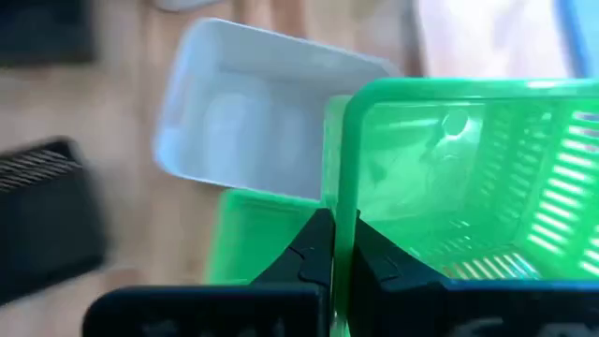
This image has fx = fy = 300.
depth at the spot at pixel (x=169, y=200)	12.2 inches.
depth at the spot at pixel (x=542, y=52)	15.3 inches.
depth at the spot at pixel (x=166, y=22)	13.4 inches.
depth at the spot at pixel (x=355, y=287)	3.1 inches.
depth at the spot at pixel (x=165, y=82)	13.0 inches.
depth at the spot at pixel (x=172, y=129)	12.4 inches.
